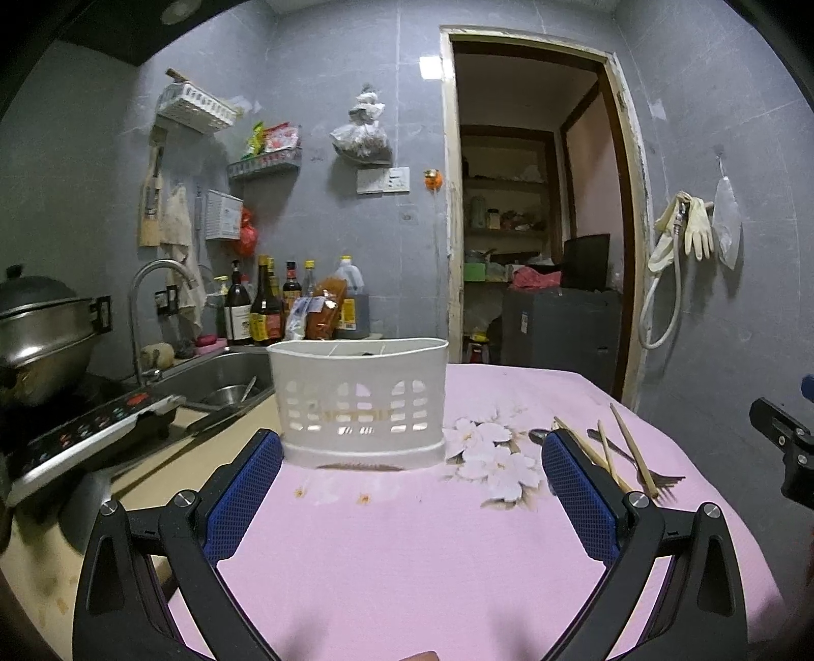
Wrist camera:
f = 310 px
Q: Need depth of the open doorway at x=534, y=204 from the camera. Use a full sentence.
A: The depth at the open doorway at x=534, y=204 is 206.9 centimeters.
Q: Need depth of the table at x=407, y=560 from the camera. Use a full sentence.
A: The depth at the table at x=407, y=560 is 18.6 centimeters.
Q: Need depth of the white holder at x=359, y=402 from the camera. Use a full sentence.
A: The depth at the white holder at x=359, y=402 is 29.7 centimeters.
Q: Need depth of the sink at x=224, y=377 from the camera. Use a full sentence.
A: The depth at the sink at x=224, y=377 is 77.7 centimeters.
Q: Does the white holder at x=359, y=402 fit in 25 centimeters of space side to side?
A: Yes
